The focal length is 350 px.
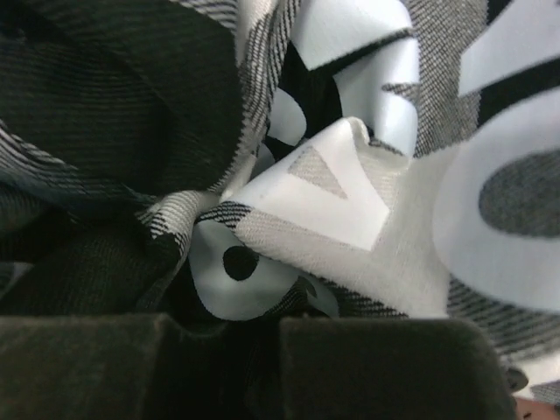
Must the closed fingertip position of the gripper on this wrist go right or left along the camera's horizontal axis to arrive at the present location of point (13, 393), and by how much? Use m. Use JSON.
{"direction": "left", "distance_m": 0.017}

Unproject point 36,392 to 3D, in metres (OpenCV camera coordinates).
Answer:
(-0.022, 0.016, 0.030)

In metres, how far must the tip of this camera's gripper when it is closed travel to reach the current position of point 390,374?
0.119

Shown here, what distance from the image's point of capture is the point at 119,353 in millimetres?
32

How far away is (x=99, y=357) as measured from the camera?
32mm

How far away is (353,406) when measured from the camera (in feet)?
0.097

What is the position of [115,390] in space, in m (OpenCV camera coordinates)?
(-0.015, 0.016, 0.030)

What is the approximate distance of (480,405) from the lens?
0.029 m

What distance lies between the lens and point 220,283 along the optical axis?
0.286 feet

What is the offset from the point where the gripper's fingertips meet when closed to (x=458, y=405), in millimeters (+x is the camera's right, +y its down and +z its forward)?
(22, -1, -120)

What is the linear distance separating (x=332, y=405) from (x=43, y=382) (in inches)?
1.01

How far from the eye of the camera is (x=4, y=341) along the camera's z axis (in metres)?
0.032

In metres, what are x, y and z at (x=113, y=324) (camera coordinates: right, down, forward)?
(-0.017, 0.011, 0.034)

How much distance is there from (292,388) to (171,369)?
1.2cm

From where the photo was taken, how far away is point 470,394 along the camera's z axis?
0.030 m

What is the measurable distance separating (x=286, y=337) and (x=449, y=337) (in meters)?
0.016

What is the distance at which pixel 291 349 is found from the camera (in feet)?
0.107

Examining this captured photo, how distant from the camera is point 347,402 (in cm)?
3.0
